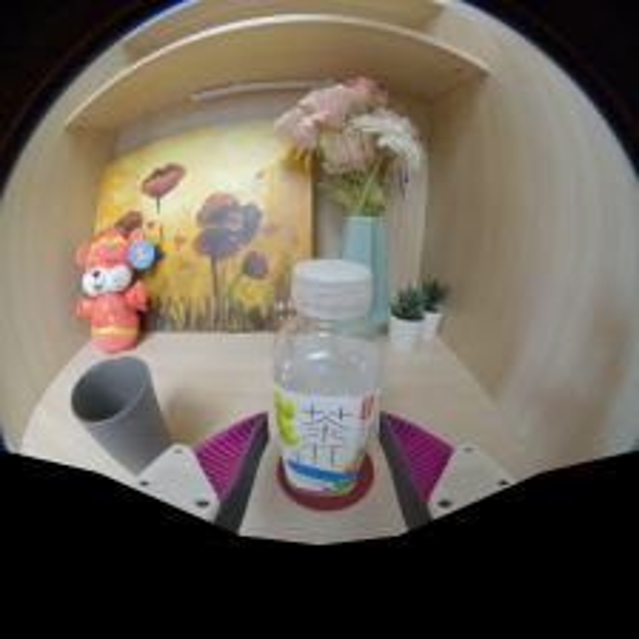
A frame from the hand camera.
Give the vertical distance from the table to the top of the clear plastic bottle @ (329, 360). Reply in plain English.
Measured up from the table, the highest point of the clear plastic bottle @ (329, 360) is at 19 cm.
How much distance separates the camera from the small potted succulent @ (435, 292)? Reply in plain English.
The small potted succulent @ (435, 292) sits 40 cm from the camera.
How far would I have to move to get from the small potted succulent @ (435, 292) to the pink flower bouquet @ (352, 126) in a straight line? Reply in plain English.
The estimated distance from the pink flower bouquet @ (352, 126) to the small potted succulent @ (435, 292) is 30 cm.
